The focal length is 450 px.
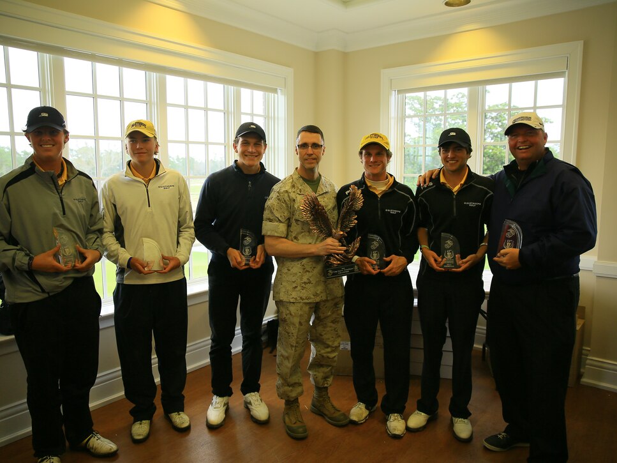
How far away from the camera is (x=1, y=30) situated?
7.61 ft

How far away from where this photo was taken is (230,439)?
2.46m

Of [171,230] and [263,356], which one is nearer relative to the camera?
[171,230]

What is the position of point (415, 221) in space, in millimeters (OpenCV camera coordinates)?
(585, -52, 2465)

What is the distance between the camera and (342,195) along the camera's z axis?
8.09ft

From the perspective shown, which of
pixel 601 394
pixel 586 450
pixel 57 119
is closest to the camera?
pixel 57 119

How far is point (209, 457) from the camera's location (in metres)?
2.30

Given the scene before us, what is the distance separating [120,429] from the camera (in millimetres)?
2568

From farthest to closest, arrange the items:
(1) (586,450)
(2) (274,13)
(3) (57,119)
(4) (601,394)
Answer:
(2) (274,13), (4) (601,394), (1) (586,450), (3) (57,119)

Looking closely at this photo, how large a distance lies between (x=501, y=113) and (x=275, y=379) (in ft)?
9.34

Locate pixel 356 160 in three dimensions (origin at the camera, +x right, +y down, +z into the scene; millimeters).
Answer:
(480, -704, 4465)

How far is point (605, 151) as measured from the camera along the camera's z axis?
10.1 ft

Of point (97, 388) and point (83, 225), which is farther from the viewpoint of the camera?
point (97, 388)

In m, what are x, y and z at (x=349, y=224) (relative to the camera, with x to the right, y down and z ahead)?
(0.21, -0.04, 2.29)

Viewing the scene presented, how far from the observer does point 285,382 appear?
7.91ft

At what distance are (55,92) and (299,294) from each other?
1924mm

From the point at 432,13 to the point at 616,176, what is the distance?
6.18 feet

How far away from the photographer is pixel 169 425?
2.58 m

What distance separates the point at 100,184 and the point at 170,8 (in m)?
1.33

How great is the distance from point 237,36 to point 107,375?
2.72 meters

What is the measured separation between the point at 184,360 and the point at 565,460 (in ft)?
6.46

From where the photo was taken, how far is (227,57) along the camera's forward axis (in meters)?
3.52

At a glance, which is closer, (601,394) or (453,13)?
(601,394)
